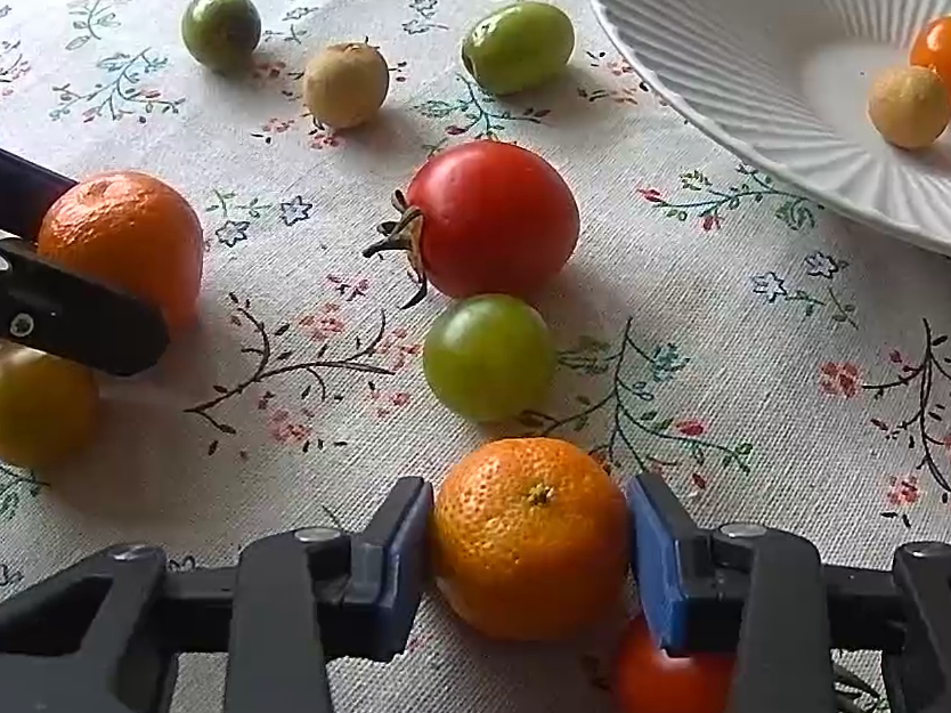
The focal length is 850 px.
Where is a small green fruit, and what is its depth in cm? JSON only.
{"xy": [519, 47], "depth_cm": 24.3}
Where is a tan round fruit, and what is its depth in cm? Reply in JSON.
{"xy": [911, 108], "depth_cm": 22.3}
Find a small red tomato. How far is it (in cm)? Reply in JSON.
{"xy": [658, 690], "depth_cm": 12.1}
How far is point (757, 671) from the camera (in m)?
0.067
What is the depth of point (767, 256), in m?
0.213
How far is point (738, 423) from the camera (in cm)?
18.3
